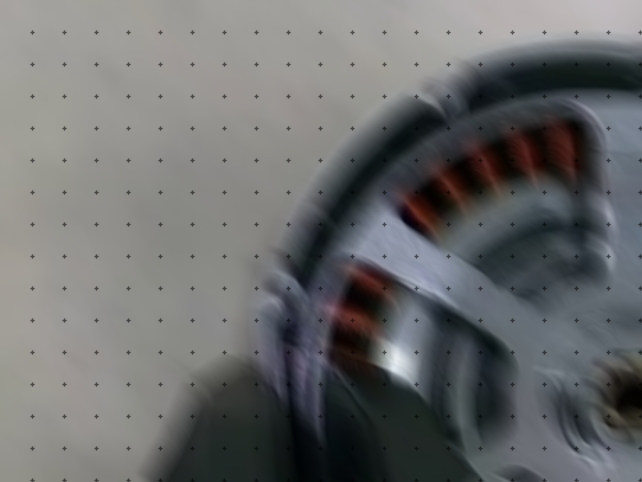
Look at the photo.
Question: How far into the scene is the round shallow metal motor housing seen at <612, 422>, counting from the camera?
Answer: About 3.9in.

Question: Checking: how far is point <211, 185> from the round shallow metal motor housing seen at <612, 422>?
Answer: About 2.6in.

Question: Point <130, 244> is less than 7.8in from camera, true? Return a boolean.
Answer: True

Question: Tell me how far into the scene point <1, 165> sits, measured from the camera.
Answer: About 4.6in.

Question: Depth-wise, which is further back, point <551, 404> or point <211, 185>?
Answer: Point <211, 185>.

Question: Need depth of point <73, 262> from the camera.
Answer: About 4.6in.

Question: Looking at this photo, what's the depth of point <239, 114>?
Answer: About 5.2in.

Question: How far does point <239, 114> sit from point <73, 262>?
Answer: About 1.5in.

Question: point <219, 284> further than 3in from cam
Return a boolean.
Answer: True

